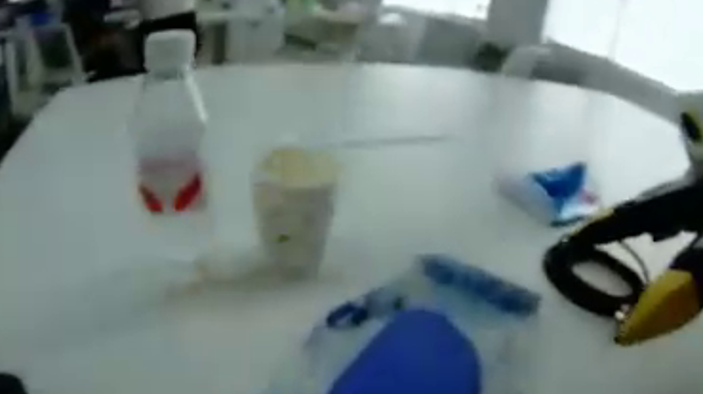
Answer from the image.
Q: Looking at the cup at x=294, y=206, how wide is it, in m? Round it. Tell me briefly.
A: I'd estimate 0.06 m.
Q: The cup at x=294, y=206 is how far from the camera, in m? Round it. Tell me briefly.
A: Maybe 0.26 m.
